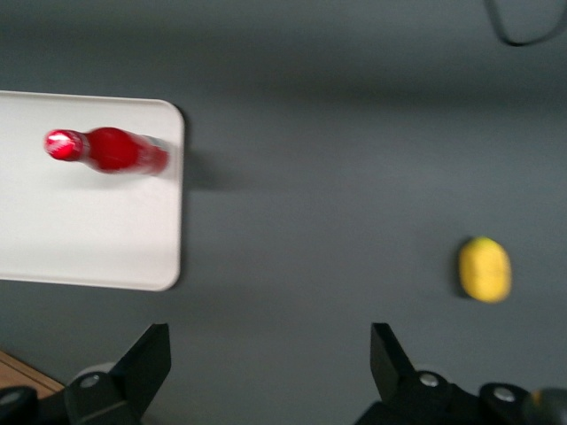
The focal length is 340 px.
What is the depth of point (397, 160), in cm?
46.8
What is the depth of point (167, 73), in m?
0.459
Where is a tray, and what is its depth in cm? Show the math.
Pixel: (89, 240)
Opposite edges: (86, 285), (93, 97)
Apparent size = sqrt((93 - 86)^2 + (285 - 97)^2) = 188 px
Physical size: about 26.7 cm
Depth = focal length * physical size / apparent size = 340 * 26.7 / 188 = 48.3 cm
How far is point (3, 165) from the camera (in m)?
0.474
